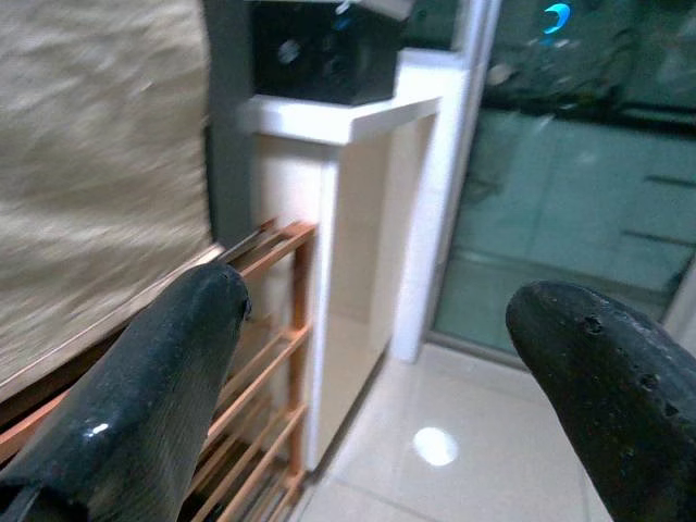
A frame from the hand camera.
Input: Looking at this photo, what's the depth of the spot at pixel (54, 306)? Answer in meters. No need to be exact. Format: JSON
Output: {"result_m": 0.30}
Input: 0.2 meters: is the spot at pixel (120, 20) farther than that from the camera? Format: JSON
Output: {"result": true}
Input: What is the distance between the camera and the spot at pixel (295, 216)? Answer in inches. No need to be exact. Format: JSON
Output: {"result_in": 26}
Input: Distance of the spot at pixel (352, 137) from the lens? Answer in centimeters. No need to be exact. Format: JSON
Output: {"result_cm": 60}
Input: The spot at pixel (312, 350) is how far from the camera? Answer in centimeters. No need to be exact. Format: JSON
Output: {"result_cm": 76}
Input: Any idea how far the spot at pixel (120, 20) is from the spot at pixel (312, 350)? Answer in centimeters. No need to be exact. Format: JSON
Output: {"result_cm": 57}
